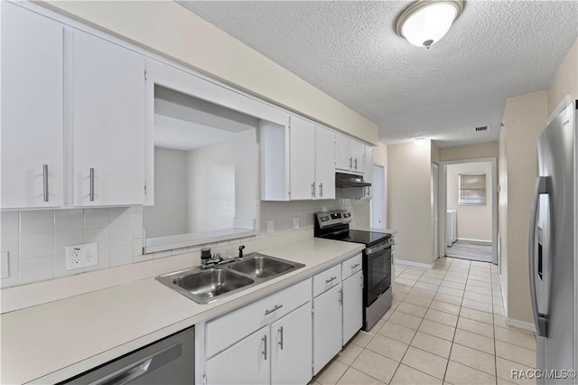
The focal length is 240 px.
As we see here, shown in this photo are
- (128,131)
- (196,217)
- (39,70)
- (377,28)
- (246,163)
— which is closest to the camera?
(39,70)

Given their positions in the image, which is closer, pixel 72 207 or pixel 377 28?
pixel 72 207

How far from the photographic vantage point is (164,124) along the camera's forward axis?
277cm

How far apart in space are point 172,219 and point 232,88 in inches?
142

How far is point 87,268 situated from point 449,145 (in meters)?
6.17

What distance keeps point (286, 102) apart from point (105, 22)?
1.30 meters

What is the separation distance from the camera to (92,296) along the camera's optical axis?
124cm

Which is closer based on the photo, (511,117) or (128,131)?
(128,131)

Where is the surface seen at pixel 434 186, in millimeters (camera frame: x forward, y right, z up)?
(5172, 3103, 125)

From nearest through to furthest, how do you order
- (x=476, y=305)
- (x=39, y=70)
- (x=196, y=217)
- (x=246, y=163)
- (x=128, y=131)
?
(x=39, y=70) < (x=128, y=131) < (x=246, y=163) < (x=476, y=305) < (x=196, y=217)

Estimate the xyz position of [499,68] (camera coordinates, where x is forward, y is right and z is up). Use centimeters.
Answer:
(211, 183, 108)

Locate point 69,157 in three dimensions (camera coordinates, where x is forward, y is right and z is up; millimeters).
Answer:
(1026, -929, 147)

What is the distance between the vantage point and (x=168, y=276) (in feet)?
5.07

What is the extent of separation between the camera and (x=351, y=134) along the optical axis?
123 inches

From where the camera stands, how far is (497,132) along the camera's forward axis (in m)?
4.21

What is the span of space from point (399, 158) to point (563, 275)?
4.28m

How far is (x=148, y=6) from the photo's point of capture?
4.20ft

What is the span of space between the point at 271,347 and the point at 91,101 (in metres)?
1.60

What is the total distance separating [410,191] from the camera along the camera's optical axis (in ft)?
16.1

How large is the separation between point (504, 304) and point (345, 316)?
238 cm

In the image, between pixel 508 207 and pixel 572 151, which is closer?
pixel 572 151

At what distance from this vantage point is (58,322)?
1.01m

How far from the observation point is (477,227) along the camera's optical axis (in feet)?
23.2
